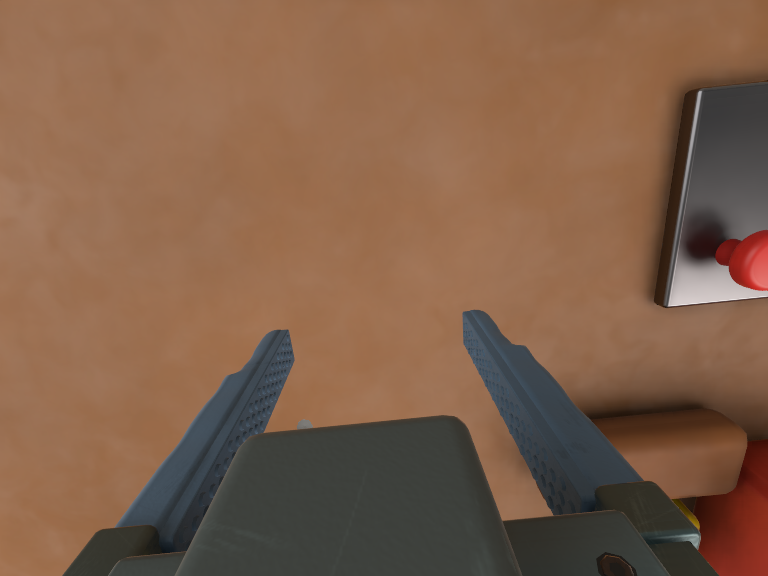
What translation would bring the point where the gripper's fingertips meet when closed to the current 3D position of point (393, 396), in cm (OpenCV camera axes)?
(1.0, 5.7, 9.2)

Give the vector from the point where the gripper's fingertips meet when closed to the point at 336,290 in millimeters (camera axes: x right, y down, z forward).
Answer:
(-28, -21, 65)

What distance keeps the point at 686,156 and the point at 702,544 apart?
0.32m

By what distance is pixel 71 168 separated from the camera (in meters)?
0.20

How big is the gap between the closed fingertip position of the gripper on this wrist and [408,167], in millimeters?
105

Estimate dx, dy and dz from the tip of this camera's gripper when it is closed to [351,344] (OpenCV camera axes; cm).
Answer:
(-1.9, 1.7, 7.8)

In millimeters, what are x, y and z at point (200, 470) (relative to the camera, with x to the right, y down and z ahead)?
(-45, 45, 86)

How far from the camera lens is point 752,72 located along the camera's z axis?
19.9cm

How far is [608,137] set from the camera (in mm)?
207

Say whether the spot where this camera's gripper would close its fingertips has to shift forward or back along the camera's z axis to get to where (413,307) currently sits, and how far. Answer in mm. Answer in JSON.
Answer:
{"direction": "forward", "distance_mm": 71}

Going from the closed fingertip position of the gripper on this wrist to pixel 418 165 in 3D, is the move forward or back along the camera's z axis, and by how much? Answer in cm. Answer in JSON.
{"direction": "forward", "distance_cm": 4.2}

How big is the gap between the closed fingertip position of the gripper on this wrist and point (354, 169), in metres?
0.10

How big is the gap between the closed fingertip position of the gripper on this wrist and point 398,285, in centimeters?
7.1

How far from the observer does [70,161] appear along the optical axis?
0.20 metres

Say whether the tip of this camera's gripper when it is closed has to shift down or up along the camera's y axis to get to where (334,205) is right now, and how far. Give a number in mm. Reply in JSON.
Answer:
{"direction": "up", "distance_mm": 73}

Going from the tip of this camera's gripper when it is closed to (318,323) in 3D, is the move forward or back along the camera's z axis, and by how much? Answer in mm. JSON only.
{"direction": "forward", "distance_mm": 72}

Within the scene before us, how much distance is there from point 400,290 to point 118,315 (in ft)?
0.62

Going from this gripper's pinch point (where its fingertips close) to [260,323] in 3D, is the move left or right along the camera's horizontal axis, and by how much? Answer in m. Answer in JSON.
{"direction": "left", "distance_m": 0.080}

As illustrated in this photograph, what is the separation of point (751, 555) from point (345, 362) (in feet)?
1.05

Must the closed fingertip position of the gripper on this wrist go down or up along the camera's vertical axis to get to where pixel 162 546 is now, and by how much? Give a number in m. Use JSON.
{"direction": "down", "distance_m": 0.029}
